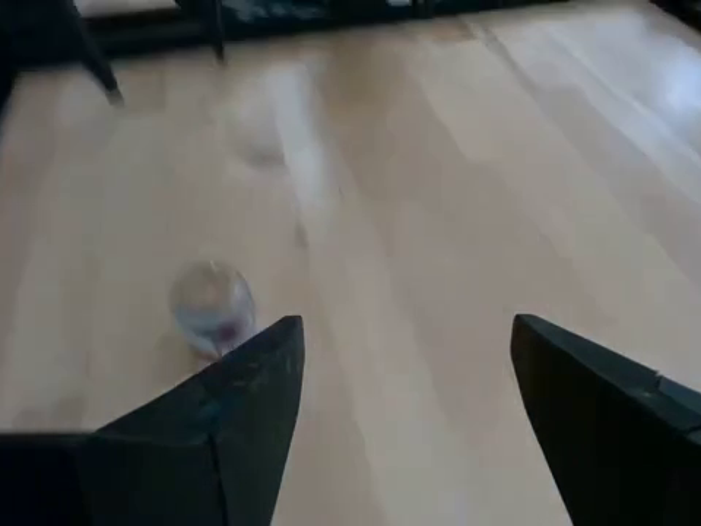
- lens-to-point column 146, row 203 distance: 35.2 cm
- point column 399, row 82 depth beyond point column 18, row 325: 16.3 cm
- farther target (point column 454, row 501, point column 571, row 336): Point column 454, row 501
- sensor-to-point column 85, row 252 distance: 32.4 cm
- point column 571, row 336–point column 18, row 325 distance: 31.5 cm
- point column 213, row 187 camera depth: 36.3 cm
